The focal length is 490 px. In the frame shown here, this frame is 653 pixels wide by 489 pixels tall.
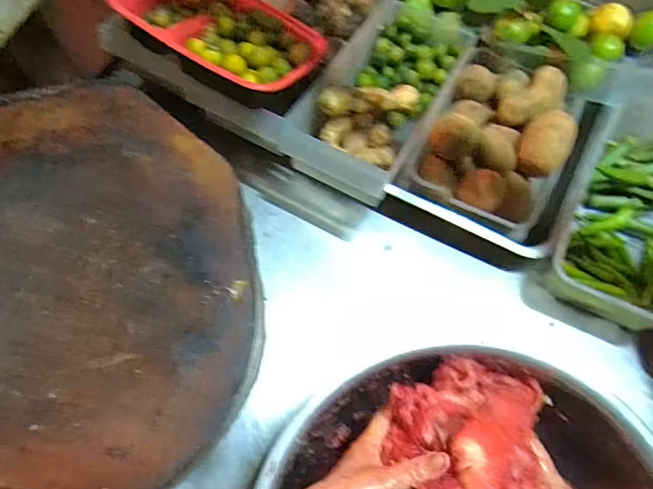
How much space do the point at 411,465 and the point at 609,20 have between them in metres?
0.61

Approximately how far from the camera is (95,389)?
1.478 feet

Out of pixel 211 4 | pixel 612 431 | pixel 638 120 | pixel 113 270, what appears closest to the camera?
pixel 612 431

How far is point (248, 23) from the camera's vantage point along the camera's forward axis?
54.7cm

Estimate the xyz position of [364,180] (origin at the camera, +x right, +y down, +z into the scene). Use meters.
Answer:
(0.041, -0.069, 0.533)

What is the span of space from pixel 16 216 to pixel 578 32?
28.09 inches

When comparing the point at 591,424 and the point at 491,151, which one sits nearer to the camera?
the point at 591,424

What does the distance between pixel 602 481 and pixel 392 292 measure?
0.976 feet

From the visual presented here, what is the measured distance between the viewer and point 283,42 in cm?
54.0

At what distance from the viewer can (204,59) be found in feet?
1.63

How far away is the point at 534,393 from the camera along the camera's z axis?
45.5cm

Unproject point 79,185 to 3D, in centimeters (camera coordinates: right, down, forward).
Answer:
(-26.9, -6.4, 52.9)

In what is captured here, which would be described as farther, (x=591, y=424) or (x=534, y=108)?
(x=534, y=108)

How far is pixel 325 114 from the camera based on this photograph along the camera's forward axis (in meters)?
0.55

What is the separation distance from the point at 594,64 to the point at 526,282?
27.9 cm

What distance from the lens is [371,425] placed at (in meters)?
0.43

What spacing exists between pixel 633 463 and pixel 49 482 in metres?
0.52

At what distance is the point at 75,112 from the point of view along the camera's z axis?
21.88 inches

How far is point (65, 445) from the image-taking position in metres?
0.43

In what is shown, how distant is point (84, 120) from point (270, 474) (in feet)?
1.42

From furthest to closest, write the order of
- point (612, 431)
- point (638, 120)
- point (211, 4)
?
point (638, 120) → point (211, 4) → point (612, 431)

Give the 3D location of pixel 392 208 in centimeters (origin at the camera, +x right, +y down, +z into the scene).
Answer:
(8.3, -4.4, 61.3)

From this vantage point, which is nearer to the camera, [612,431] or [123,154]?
[612,431]
